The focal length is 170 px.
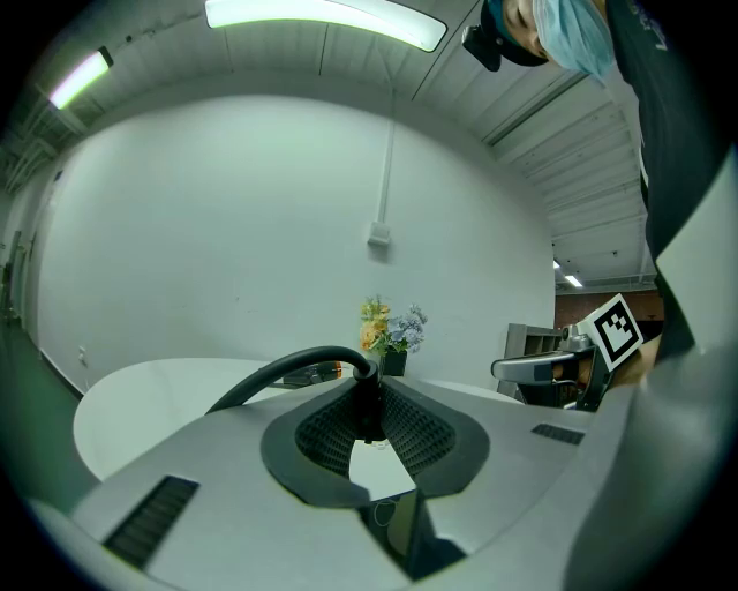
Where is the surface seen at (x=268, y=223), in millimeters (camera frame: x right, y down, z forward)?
(-436, -302, 647)

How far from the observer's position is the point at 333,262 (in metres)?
0.72

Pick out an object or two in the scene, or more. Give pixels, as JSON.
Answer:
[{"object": "cord", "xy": [277, 372]}]

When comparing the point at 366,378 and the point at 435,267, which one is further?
the point at 435,267

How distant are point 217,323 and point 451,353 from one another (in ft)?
3.71

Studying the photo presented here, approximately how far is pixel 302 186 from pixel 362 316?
25.32 inches

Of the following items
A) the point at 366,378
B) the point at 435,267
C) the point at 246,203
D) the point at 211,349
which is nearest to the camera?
the point at 366,378

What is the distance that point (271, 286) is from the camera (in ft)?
2.12

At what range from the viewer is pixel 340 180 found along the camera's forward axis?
0.74m

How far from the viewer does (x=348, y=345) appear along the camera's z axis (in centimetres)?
72.1

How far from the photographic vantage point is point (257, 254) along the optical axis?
2.079 ft

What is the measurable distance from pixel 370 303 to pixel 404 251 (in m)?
0.36

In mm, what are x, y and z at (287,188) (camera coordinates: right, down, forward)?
(-375, -477, 672)

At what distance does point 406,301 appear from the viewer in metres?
0.80

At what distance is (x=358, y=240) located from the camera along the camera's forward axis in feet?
2.46

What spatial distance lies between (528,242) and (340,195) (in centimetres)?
156.0

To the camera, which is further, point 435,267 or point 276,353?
point 435,267

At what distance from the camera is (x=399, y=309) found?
79.3cm
